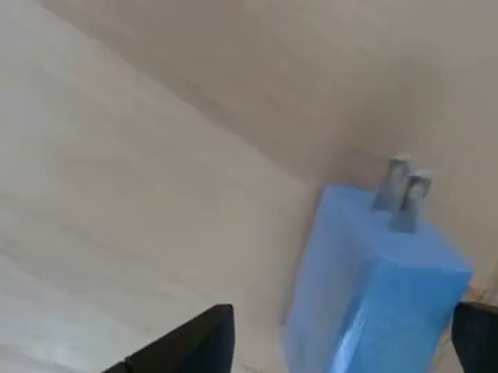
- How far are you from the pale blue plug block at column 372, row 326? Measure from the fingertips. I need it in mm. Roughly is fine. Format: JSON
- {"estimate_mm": 9}
